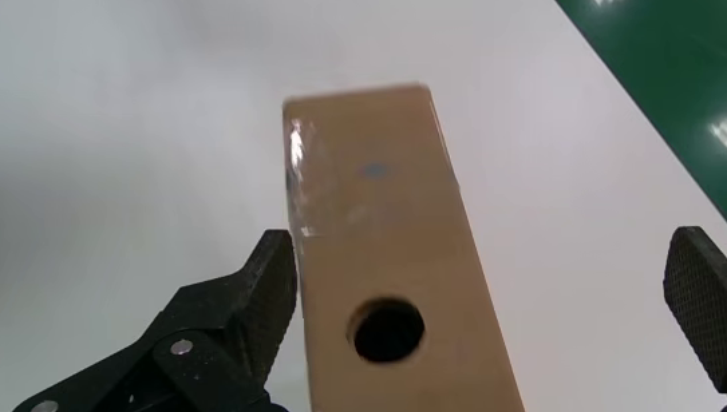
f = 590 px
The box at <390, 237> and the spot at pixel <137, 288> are 31.5cm apart.
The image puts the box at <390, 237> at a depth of 17.3cm.
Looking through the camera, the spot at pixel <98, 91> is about 55.5cm away.
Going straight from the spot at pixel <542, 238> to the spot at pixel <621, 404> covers 13.7cm.
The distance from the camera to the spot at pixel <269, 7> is 62.0cm.
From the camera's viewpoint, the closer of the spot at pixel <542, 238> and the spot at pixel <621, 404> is the spot at pixel <621, 404>.
